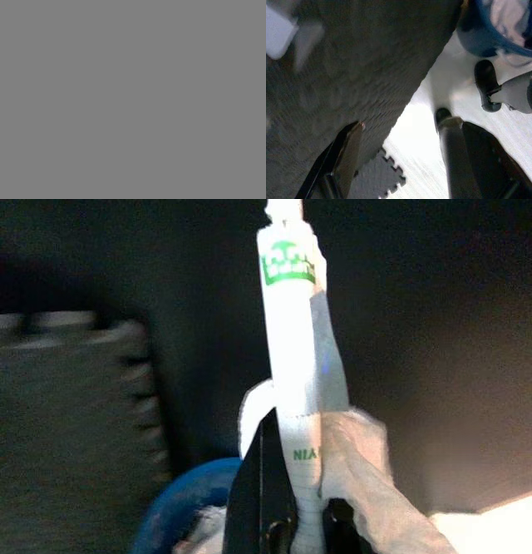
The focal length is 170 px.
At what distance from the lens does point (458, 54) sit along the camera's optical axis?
23.55 inches

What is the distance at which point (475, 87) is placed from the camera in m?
0.614

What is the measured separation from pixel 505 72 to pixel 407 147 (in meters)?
0.444

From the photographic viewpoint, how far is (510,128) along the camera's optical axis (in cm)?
61.9

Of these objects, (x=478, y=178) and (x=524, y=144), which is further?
(x=524, y=144)

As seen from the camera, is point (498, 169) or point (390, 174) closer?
point (498, 169)

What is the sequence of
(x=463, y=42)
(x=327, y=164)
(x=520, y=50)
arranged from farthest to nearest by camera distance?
(x=463, y=42) → (x=520, y=50) → (x=327, y=164)

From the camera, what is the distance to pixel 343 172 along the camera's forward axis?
0.078m

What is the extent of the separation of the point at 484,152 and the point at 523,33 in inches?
23.00

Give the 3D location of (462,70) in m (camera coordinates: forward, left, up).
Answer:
(0.608, -0.224, 0.102)

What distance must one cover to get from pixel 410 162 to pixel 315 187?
24.92 inches

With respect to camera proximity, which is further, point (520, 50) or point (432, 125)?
point (432, 125)

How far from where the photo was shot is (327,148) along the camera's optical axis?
0.080 meters

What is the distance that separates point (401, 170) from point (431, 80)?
0.366 metres

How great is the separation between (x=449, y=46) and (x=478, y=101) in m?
0.228

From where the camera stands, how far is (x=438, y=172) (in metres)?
0.658

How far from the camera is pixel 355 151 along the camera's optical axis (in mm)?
99

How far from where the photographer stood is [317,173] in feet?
0.221

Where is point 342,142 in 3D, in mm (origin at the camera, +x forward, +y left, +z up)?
(82, 28, -21)

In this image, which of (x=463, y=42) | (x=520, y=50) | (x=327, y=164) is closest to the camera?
(x=327, y=164)

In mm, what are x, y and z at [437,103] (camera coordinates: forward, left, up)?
(626, -138, -16)

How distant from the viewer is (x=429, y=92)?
2.038ft
